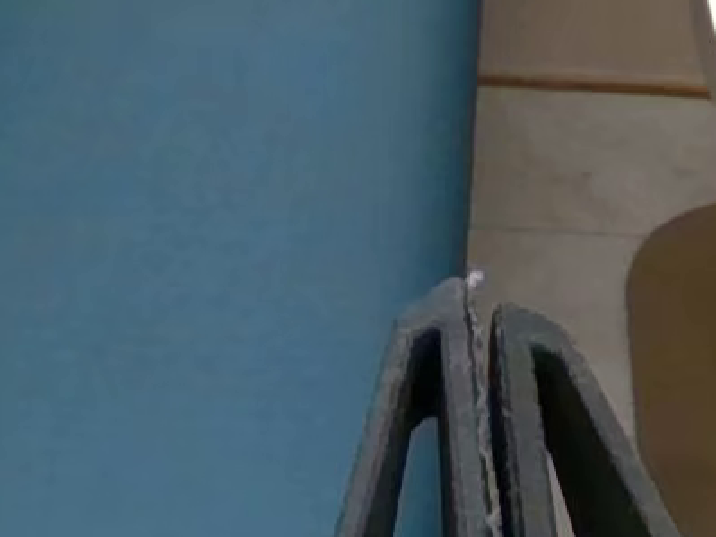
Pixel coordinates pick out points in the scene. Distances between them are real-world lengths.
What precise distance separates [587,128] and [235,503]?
111.4cm

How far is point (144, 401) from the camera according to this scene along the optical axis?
25.50 inches

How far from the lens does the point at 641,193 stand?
150.8 cm

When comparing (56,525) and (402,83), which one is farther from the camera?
(402,83)

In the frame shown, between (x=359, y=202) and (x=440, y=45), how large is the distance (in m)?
0.200

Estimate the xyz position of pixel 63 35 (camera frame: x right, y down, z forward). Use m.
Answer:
(-0.226, -0.177, 0.917)

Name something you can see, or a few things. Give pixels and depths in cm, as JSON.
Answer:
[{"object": "blue bench", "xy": [22, 254], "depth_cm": 73.5}]

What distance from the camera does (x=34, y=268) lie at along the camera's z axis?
727 millimetres

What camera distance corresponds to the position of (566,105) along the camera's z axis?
1.642 metres

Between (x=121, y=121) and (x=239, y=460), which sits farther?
(x=121, y=121)

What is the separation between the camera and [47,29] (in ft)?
3.026

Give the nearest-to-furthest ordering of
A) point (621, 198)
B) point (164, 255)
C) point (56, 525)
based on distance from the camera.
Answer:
point (56, 525), point (164, 255), point (621, 198)

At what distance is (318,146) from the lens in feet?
2.647

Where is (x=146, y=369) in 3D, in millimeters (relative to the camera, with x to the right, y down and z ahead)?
(-120, 58, 663)

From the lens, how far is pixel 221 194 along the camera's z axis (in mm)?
769

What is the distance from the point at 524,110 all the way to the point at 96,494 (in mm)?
1148

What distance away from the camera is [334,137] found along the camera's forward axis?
815 millimetres

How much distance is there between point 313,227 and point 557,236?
75.3cm
